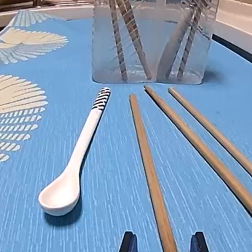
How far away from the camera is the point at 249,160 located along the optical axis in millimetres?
200

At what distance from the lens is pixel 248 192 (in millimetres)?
154

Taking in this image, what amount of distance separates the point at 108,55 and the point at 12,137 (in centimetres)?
15.7

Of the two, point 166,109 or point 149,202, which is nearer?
point 149,202

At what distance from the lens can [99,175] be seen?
17.9 centimetres

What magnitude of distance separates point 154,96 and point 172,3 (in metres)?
0.115

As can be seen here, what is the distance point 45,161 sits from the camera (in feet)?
0.631

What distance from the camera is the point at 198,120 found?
25.1cm

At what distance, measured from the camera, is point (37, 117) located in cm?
24.9

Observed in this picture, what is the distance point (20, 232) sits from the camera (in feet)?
0.445

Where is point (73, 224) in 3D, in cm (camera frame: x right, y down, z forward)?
(-3.1, 5.3, 14.3)

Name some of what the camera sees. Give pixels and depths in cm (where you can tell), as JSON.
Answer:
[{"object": "white ceramic spoon", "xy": [77, 161], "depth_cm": 18.4}, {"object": "clear plastic container", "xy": [156, 16]}]

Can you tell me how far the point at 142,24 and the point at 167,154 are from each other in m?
0.177

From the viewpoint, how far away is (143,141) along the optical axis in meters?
0.212

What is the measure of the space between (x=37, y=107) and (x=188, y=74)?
0.191 meters

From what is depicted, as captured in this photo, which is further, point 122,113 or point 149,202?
point 122,113

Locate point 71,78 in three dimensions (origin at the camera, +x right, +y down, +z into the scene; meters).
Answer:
(-0.068, -0.061, 0.338)

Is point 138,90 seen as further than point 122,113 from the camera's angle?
Yes
